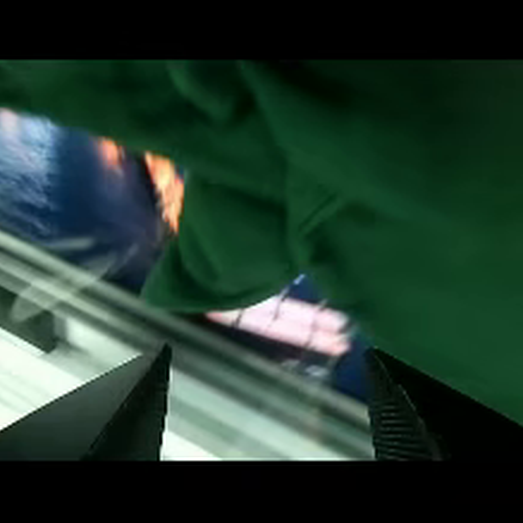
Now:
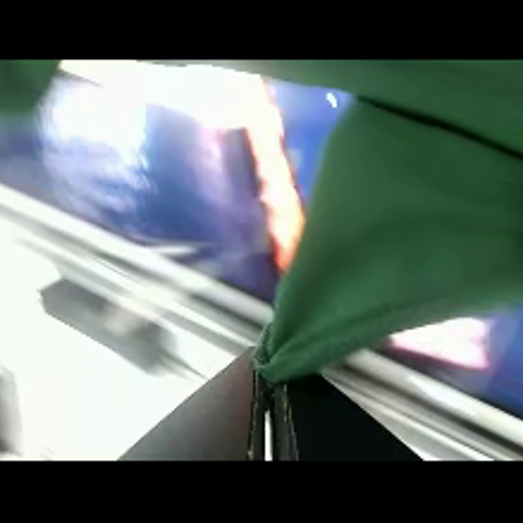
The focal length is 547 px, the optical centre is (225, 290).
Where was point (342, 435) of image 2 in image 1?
on the gripper
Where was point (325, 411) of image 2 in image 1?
on the gripper
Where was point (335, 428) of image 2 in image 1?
on the gripper
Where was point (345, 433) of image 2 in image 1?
on the gripper
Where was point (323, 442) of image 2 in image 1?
on the gripper
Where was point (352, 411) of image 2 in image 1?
on the gripper
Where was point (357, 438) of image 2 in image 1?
on the gripper
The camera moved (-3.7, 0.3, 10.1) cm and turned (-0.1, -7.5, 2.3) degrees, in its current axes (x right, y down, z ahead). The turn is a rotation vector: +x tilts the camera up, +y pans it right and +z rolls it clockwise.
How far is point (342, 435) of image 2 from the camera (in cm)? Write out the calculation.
Same point in image 1: it moves with the camera, so can't triangulate
Estimated depth ≈ 11.3 cm
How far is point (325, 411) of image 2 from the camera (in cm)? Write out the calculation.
Same point in image 1: it moves with the camera, so can't triangulate
Estimated depth ≈ 12.5 cm
